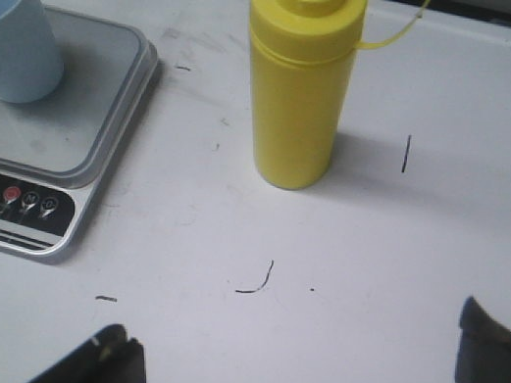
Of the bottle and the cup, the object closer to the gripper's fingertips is the bottle.
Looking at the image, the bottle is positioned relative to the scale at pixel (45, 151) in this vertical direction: up.
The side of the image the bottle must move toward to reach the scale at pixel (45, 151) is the left.
